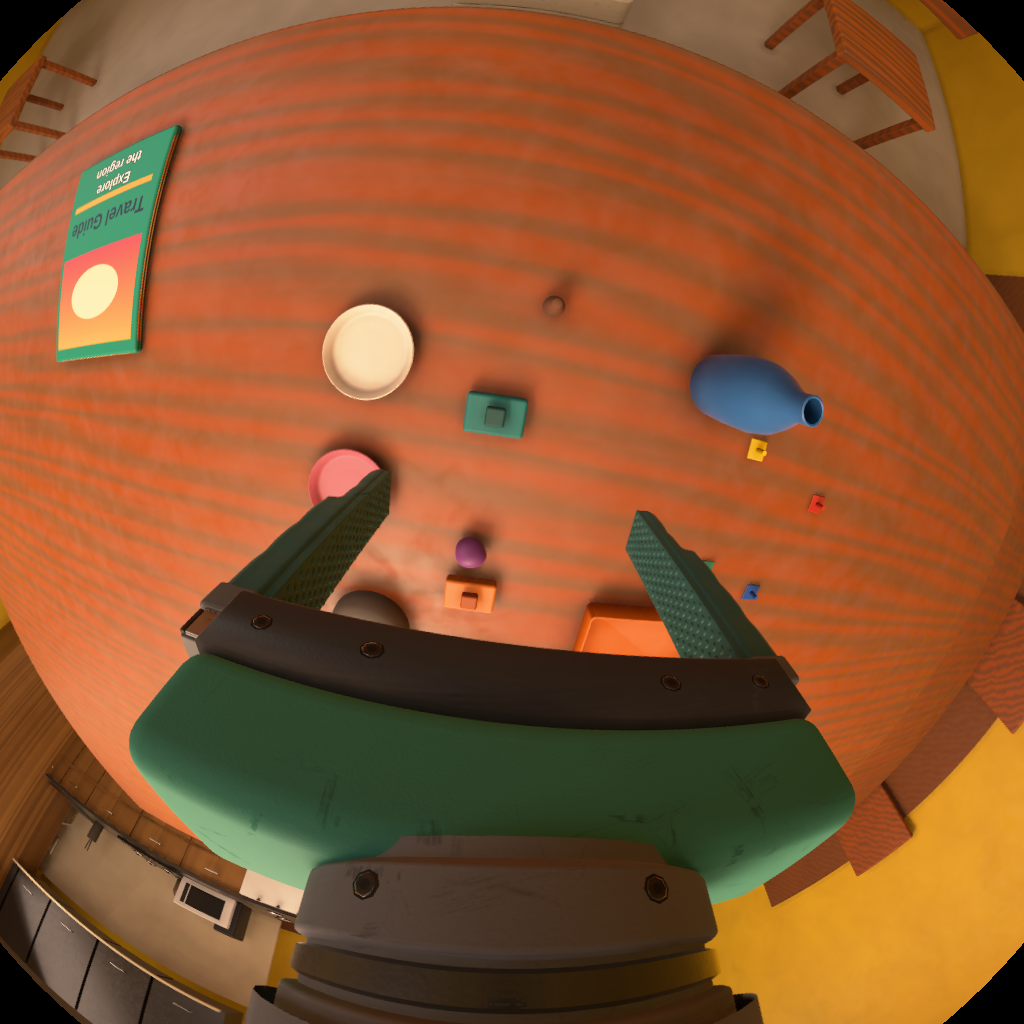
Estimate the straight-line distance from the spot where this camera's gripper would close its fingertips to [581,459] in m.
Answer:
0.25

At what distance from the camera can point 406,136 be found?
288 millimetres

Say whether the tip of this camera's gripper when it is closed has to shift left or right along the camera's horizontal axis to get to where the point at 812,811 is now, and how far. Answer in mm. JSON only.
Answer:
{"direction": "right", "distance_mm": 50}

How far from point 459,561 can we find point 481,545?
31mm

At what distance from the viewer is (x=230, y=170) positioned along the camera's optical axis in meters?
0.28

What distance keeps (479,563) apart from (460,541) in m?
0.03

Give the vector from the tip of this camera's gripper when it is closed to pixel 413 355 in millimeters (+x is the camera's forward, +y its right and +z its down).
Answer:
(180, -102, -162)

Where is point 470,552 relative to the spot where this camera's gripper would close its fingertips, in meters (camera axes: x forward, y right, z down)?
(0.233, -0.046, 0.045)

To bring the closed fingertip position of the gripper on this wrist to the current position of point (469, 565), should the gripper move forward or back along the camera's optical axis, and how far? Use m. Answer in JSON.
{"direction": "forward", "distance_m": 0.236}

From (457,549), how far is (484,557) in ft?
0.10

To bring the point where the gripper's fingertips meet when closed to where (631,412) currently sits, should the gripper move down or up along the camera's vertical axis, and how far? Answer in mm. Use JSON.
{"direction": "up", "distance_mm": 108}

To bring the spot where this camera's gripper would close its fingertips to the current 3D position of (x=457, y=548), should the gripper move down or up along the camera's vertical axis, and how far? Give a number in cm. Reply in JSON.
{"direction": "down", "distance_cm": 4.1}

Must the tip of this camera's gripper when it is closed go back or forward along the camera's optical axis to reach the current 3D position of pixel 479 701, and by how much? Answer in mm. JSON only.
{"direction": "back", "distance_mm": 146}

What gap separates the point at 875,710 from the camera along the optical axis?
2.345ft

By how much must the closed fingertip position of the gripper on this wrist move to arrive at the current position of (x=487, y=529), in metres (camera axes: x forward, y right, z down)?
(0.257, -0.028, 0.020)

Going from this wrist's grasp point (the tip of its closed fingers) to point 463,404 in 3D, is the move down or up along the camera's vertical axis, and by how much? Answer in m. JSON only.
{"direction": "up", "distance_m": 0.112}

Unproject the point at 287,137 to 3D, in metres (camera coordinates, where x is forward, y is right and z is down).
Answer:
(0.271, -0.262, -0.436)

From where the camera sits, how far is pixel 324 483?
431 mm

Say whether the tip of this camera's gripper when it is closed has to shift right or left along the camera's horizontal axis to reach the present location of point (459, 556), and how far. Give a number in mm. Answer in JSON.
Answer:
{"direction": "left", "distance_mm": 59}

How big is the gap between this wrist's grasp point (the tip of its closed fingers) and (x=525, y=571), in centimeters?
28.9
